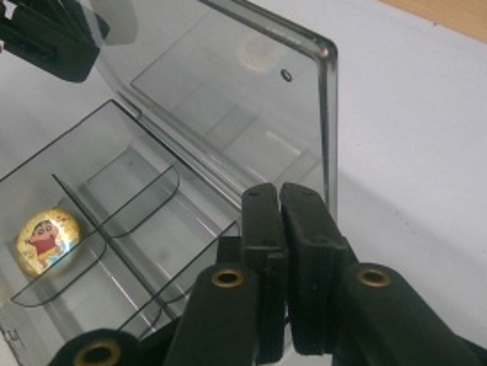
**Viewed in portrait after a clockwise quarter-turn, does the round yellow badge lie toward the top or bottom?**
top

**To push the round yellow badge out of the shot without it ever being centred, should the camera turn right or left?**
right

